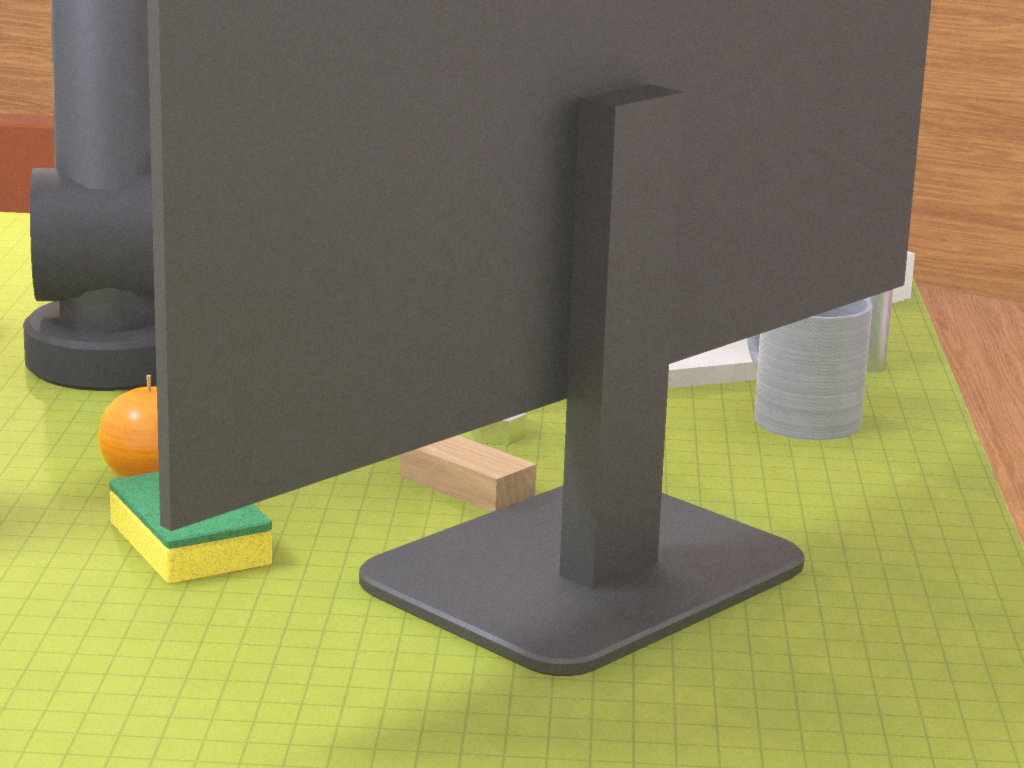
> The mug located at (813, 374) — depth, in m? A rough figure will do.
1.4 m
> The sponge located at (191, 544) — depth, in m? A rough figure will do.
1.2 m
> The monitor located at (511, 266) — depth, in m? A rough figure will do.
1.1 m
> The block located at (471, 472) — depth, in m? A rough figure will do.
1.3 m
